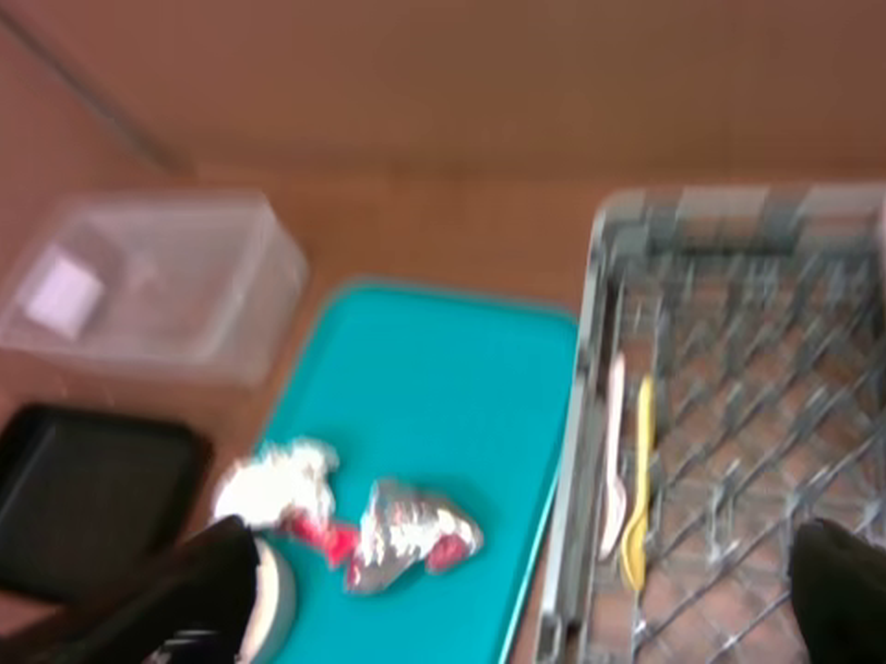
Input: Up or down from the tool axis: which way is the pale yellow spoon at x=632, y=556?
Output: Down
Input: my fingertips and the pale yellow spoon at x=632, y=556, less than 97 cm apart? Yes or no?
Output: Yes
